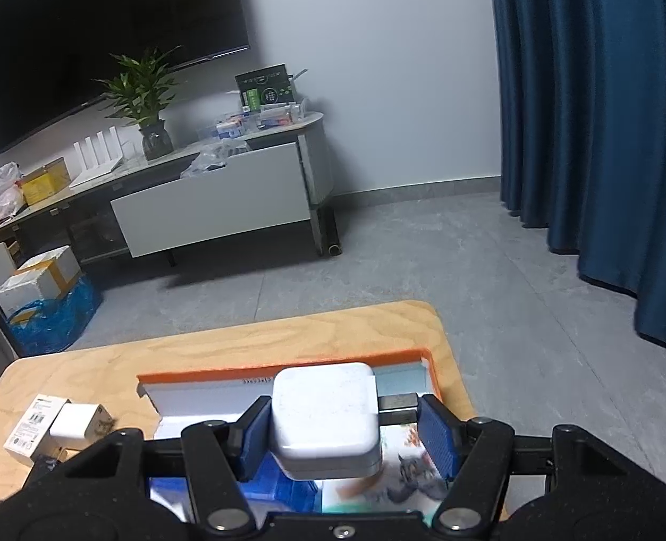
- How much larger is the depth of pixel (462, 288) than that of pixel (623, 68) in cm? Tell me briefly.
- The range offset of pixel (462, 288) beyond pixel (623, 68) is 41.6 centimeters.
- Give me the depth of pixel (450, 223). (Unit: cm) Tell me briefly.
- From the viewpoint of this photo, pixel (450, 223) is 139.6 centimeters away.
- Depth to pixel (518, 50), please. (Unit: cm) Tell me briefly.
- From the lens, pixel (518, 50) is about 106.7 centimeters away.
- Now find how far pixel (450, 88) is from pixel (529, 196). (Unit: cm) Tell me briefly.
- The distance separating pixel (529, 196) and pixel (450, 88) is roughly 51.3 centimeters.
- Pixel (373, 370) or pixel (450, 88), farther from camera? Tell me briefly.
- Of pixel (373, 370) and pixel (450, 88), the one farther from the camera is pixel (450, 88).
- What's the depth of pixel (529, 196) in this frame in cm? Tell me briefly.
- Pixel (529, 196) lies at roughly 122.1 centimeters from the camera.
